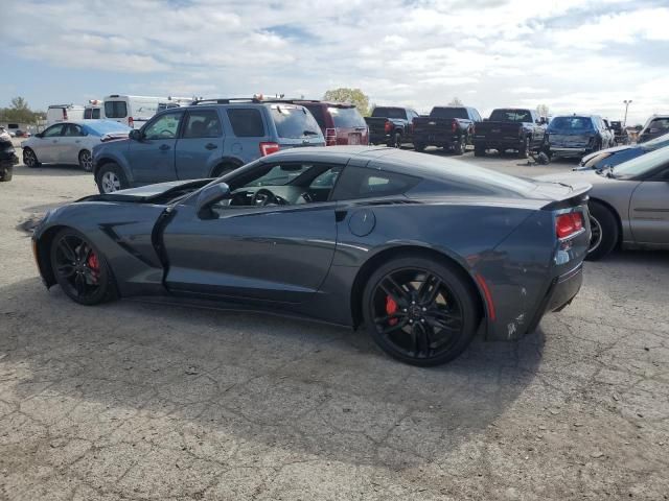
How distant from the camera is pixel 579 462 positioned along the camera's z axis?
8.79ft

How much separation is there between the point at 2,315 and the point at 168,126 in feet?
17.9

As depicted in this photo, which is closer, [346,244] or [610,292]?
[346,244]

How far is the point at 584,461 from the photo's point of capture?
2.69 meters

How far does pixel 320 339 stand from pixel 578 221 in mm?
1951

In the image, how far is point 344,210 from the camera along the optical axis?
12.6 feet

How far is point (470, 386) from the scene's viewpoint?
3432mm

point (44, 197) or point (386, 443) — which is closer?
point (386, 443)

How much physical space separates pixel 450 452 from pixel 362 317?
52.5 inches

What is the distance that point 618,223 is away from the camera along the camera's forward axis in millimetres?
6129

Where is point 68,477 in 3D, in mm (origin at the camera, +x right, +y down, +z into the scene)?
(-1231, 1052, 2625)

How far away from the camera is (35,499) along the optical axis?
249cm

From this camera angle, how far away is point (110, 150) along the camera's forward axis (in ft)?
32.7

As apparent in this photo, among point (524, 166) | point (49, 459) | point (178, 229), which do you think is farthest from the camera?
point (524, 166)

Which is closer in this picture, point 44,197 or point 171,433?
point 171,433

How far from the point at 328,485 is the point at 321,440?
36cm

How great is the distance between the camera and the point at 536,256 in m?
3.34

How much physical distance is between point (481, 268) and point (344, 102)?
10.4 meters

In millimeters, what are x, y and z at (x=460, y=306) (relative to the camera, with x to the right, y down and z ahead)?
(777, 345, 3498)

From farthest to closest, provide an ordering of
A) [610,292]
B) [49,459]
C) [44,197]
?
1. [44,197]
2. [610,292]
3. [49,459]

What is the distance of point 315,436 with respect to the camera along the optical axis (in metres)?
2.91

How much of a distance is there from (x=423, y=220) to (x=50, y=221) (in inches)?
126

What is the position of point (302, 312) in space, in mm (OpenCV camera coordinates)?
(-226, 440, 4012)
